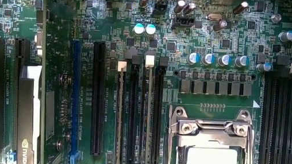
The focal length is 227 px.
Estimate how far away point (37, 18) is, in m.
0.119
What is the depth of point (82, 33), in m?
0.183
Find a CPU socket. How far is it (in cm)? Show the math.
Pixel: (210, 162)
Edge pixels: (176, 153), (253, 156)
Size in the image = √((253 - 176)² + (156 - 153)²) = 77 px
True size ≈ 6.7 cm
Distance = focal length · true size / size in the image = 227 · 6.7 / 77 = 19.8 cm
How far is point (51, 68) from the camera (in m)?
0.124
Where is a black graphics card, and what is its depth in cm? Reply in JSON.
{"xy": [29, 140], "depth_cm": 11.7}
